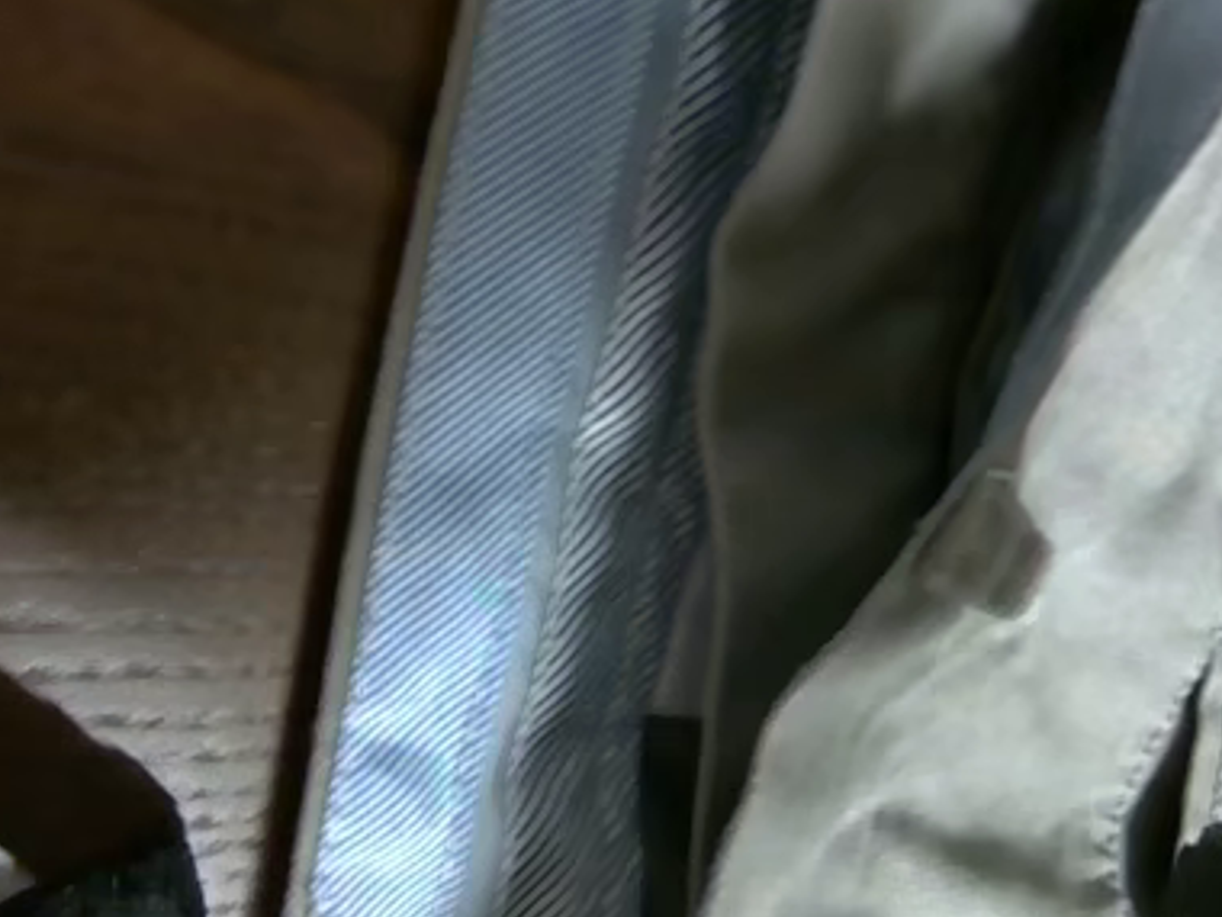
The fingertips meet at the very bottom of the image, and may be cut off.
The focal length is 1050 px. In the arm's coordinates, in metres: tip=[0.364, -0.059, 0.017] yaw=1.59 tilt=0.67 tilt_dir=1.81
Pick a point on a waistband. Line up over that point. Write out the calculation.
Waistband: pixel (503, 580)
Spot straight below the gripper: (677, 884)
Error right in the picture ≈ -0.004 m
Error up in the picture ≈ 0.023 m
Picture right, in the arm's axes = (cos(yaw), sin(yaw)) = (cos(1.59), sin(1.59)) = (-0.019, 1.000)
Picture up, in the arm's axes = (-sin(yaw), cos(yaw)) = (-1.000, -0.019)
Move = error right × picture right + error up × picture up = -0.004 × (-0.019, 1.000) + 0.023 × (-1.000, -0.019) = (-0.023, -0.004) m
Target = tip + move = (0.364, -0.059) + (-0.023, -0.004) = (0.341, -0.063) m
Distance to move = √((-0.023)² + (-0.004)²) = 0.023 m
Already lined up (within 0.02 m)? 0.023 ≥ 0.02, so no
